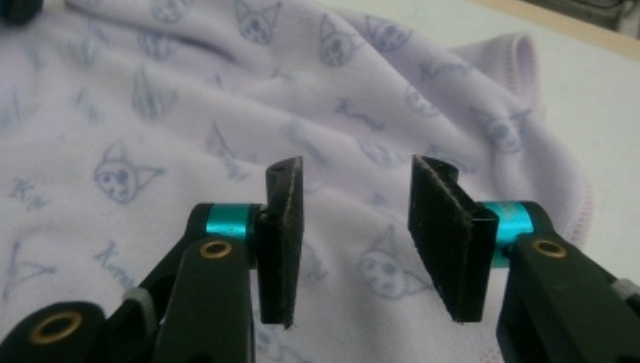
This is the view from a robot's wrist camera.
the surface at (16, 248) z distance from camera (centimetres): 15.3
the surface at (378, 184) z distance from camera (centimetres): 18.1
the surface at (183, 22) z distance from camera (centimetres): 21.8
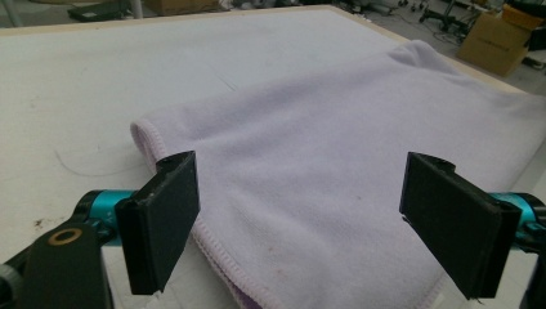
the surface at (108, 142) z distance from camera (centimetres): 19.2
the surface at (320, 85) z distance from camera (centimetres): 26.4
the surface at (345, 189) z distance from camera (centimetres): 18.6
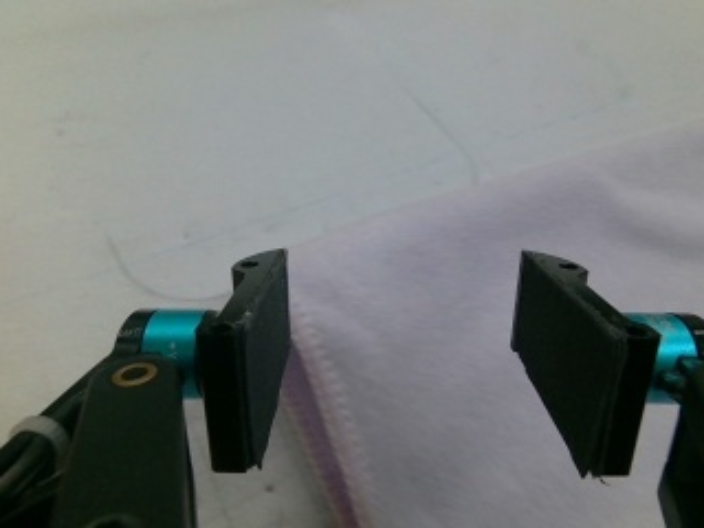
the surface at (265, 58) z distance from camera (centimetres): 23.3
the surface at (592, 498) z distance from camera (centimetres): 12.9
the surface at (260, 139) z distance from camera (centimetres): 19.7
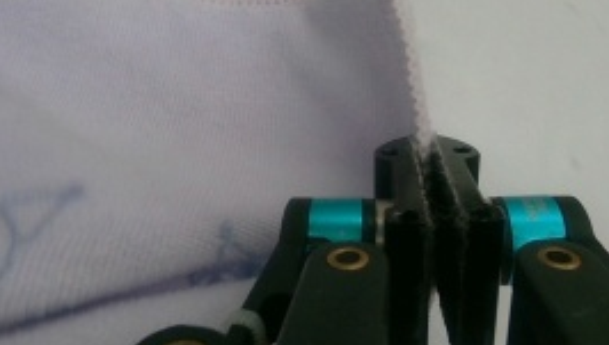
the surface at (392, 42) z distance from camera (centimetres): 13.4
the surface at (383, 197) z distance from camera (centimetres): 9.6
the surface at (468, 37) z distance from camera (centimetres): 15.9
